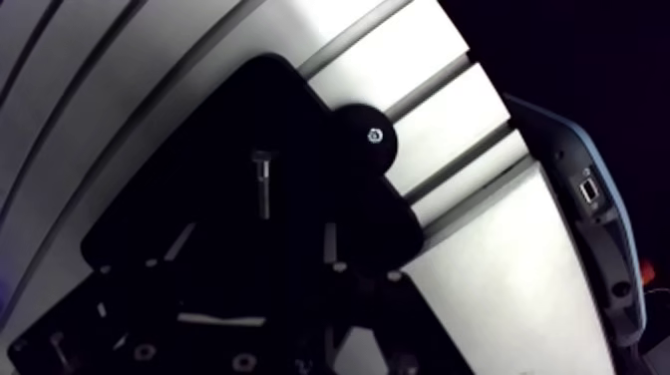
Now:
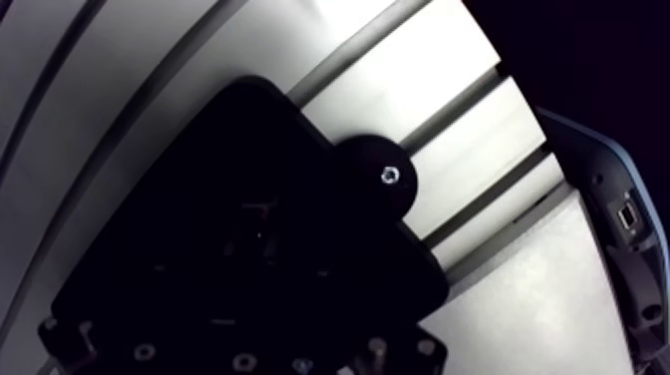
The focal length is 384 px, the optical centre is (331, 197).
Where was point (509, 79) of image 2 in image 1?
[477, 64]
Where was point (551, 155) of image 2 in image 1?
[516, 130]
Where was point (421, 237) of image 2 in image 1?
[401, 193]
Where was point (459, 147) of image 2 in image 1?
[434, 118]
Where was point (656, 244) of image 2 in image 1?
[617, 219]
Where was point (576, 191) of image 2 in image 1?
[538, 163]
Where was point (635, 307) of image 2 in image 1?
[605, 283]
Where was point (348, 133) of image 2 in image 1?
[344, 102]
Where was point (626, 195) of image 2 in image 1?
[586, 171]
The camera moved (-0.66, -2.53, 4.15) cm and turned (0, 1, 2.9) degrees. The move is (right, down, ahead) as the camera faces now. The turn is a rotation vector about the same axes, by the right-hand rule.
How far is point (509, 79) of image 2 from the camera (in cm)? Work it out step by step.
Match in image 1: (477, 64)
Lens distortion: too large to triangulate
Depth ≈ 15.9 cm
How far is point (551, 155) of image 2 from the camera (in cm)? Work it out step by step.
Match in image 1: (516, 130)
Lens distortion: too large to triangulate
Depth ≈ 17.7 cm
